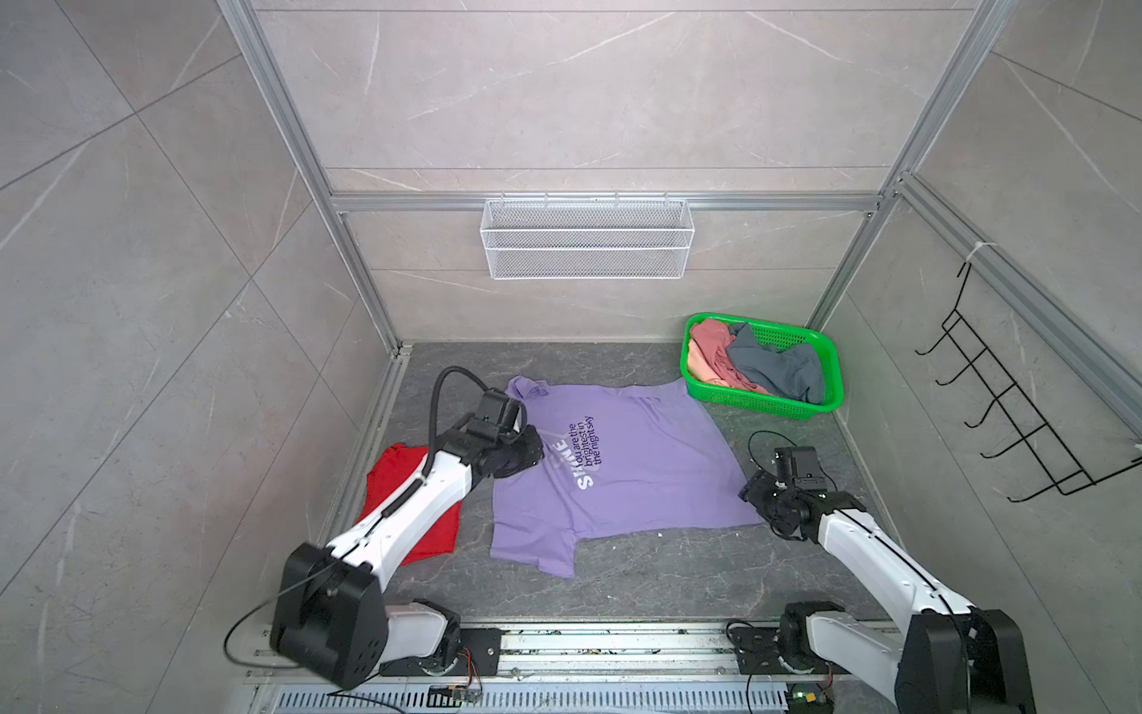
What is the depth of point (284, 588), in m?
0.419
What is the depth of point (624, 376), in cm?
115.4
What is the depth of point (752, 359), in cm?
108.3
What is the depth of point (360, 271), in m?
1.044
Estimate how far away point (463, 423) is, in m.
0.665
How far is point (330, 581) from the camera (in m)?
0.451
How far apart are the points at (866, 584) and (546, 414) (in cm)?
72.4
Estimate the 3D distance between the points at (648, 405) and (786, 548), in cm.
42.1
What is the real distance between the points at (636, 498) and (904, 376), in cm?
62.7
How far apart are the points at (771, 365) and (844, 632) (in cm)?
62.6
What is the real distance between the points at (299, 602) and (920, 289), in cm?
112.1
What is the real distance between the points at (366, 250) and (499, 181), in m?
0.381
